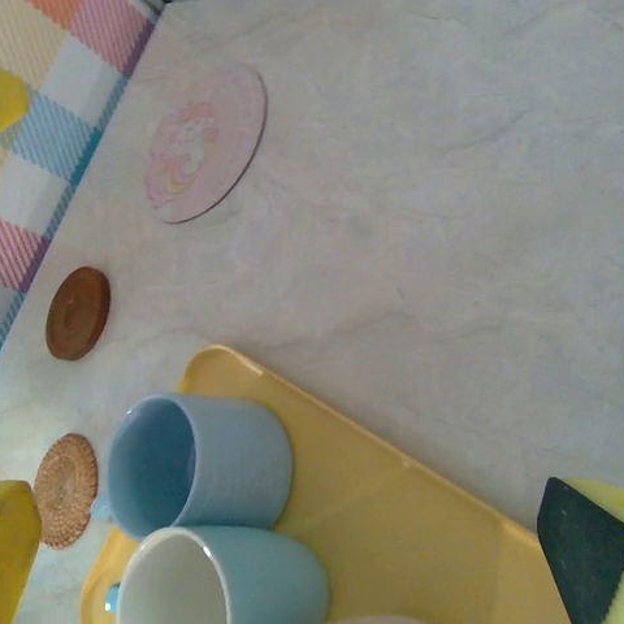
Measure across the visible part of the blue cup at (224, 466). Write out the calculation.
True size ~ 12.3 cm
Endpoints: (108, 466), (291, 466)
Size in the image = 291 - 108 = 183 px
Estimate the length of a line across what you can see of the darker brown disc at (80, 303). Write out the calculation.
True size ~ 10.4 cm
Endpoints: (65, 359), (91, 269)
Size in the image = sqrt((91 - 65)**2 + (359 - 269)**2) = 94 px
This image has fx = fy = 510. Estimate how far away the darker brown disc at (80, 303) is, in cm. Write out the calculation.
Distance from the camera = focal length * true size / size in the image = 510 * 10.4 / 94 = 56.4 cm
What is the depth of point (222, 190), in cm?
48.8
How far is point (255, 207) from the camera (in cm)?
45.4
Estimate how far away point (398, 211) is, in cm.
36.1
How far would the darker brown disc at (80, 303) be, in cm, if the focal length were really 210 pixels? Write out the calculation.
Distance from the camera = focal length * true size / size in the image = 210 * 10.4 / 94 = 23.2 cm
